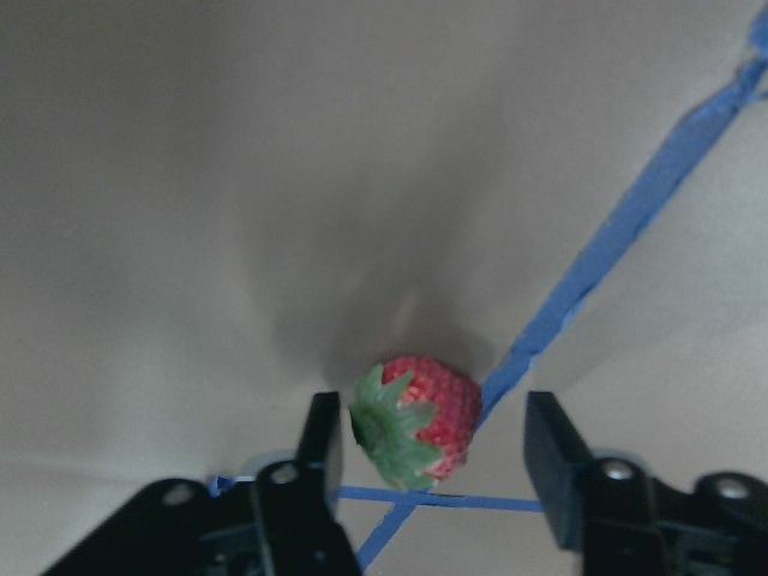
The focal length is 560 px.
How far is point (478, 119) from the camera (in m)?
0.098
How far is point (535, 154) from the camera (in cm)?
10.4
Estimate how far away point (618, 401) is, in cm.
16.8
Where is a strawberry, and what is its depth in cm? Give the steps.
Location: (414, 411)
Endpoints: (384, 479), (441, 365)
Span in pixels = √((441 - 384)² + (479 - 365)²) = 127 px
Actual span ≈ 3.0 cm
Distance from the camera = focal length × actual span / span in pixels = 560 × 3.0 / 127 = 13.2 cm
